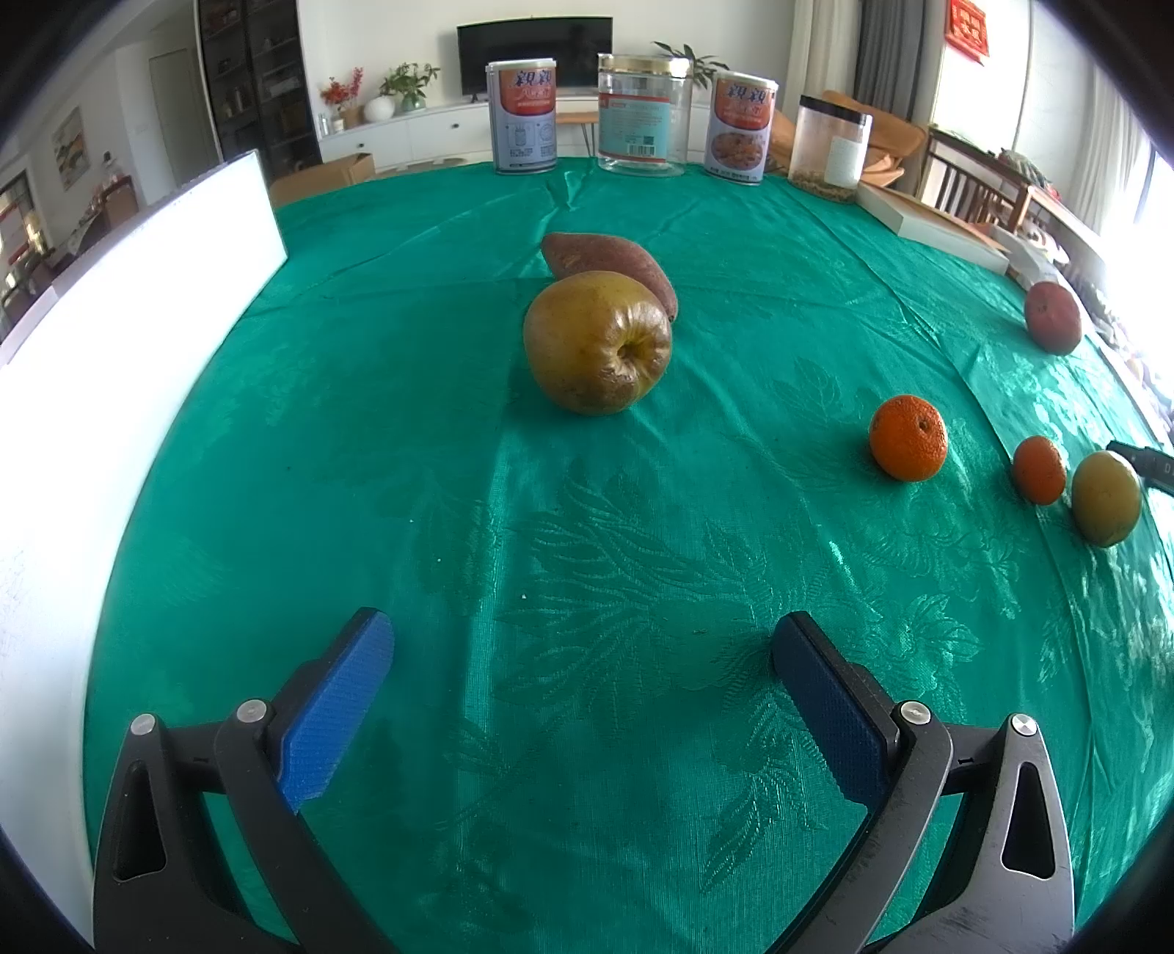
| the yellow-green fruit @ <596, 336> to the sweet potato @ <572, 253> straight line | 7.5 centimetres. |
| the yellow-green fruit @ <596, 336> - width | 4.5 centimetres. |
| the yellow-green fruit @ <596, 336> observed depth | 12.4 centimetres. |
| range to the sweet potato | 17.4 centimetres. |
